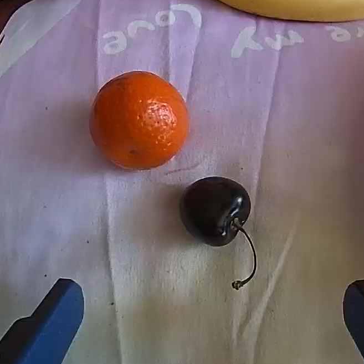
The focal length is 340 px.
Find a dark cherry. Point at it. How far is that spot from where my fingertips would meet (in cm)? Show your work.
Where the fingertips would meet: pixel (210, 278), depth ~ 13.1 cm
Dark cherry: pixel (216, 212), depth ~ 12.8 cm
Forward = object depth - fingertip depth = 12.8 - 13.1 = -0.3 cm
Right of the fingertips ~ 0.2 cm
Down from the fingertips ~ -2.6 cm
Total distance = sqrt(forward**2 + right**2 + down**2) = sqrt((-0.3)**2 + 0.2**2 + (-2.6)**2) = 2.6 cm
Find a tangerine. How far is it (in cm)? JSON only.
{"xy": [138, 119], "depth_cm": 11.7}
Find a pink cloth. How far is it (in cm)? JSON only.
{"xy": [268, 75], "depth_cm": 16.1}
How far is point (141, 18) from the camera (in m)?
0.158
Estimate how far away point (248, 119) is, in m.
0.154
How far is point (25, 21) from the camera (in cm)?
15.6
